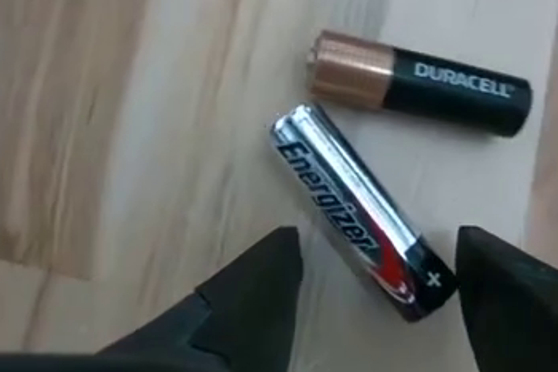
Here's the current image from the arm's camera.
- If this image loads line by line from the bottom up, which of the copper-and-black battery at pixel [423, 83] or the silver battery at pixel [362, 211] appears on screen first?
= the silver battery
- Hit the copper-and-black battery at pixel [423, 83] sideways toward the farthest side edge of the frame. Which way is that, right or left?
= left
